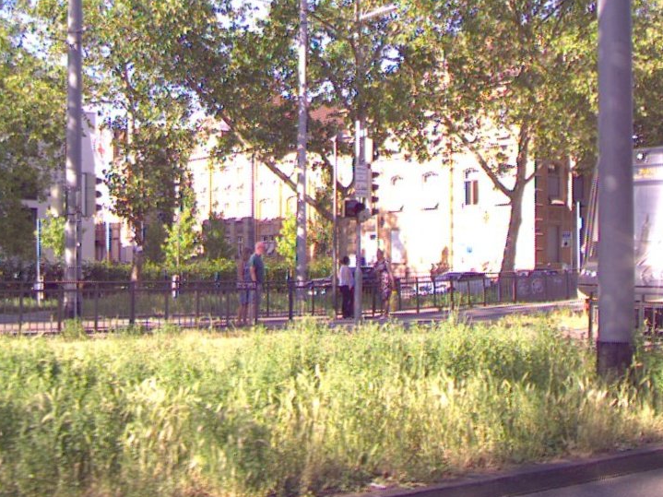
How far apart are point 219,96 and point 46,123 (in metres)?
8.64

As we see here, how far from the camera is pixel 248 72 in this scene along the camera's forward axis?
3444 cm

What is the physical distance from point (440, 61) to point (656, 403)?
41.3 meters

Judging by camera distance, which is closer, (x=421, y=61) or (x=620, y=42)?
(x=620, y=42)

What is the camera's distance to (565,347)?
8.53 m

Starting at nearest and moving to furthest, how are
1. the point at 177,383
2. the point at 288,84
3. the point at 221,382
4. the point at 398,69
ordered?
the point at 177,383 → the point at 221,382 → the point at 288,84 → the point at 398,69

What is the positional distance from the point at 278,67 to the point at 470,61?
433 inches

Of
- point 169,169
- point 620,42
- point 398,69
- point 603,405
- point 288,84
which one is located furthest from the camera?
point 398,69

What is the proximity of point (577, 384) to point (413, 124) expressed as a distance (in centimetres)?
3002

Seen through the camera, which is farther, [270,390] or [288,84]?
[288,84]

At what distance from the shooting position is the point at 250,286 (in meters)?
18.2

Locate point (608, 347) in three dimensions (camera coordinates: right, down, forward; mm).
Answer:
(2636, 921, 9324)

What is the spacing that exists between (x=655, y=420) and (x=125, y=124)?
2522cm

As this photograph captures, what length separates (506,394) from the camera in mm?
7337

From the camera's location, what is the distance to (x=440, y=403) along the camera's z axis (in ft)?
22.3

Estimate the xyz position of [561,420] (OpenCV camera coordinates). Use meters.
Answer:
(1.62, 1.18, 6.85)

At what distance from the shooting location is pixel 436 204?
69.4 m

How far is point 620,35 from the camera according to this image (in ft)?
30.6

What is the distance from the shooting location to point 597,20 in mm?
9417

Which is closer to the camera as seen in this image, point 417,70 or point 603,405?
point 603,405

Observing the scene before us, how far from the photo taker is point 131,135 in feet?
95.5

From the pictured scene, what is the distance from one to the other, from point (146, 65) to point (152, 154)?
5.48 m

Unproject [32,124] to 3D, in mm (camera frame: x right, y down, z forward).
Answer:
(-9757, -3913, 28592)
